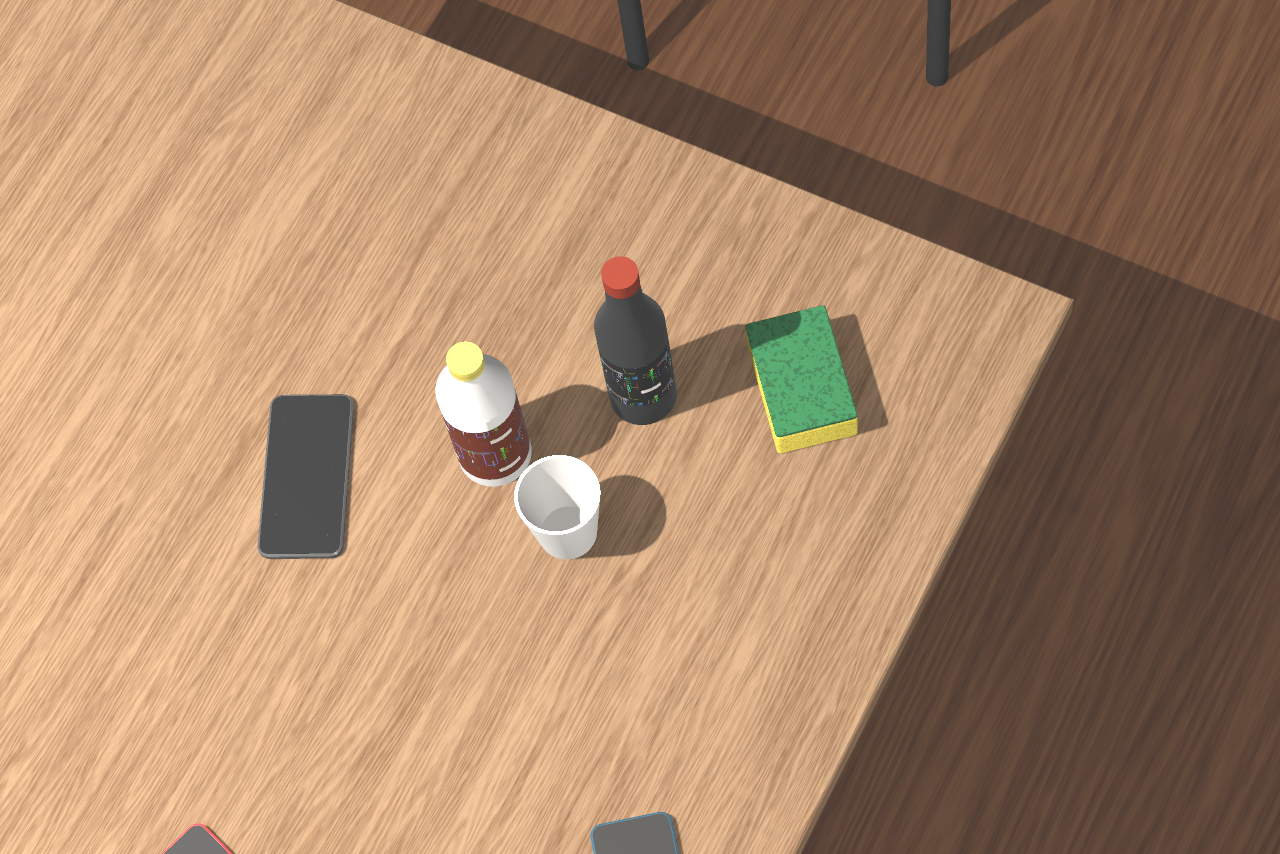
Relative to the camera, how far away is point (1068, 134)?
11.138 ft

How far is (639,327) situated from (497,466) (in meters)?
0.19

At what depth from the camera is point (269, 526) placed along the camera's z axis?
7.805 feet

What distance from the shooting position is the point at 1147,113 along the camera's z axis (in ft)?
11.15

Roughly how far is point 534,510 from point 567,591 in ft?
0.25

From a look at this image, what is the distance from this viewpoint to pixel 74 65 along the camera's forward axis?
2.60 m

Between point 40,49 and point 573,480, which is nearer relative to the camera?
point 573,480

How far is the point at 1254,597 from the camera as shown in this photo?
3.13 m

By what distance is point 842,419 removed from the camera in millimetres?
2341

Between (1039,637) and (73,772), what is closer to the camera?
(73,772)

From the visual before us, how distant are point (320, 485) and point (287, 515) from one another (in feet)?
0.13

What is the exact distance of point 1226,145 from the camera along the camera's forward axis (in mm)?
3370

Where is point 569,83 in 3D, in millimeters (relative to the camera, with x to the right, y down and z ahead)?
(-90, -438, 3486)

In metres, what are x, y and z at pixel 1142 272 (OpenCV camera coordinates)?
(0.608, -0.187, 3.308)

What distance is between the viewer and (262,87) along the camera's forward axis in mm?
2576

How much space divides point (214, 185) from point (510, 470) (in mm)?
420

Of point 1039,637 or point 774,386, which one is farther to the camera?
point 1039,637
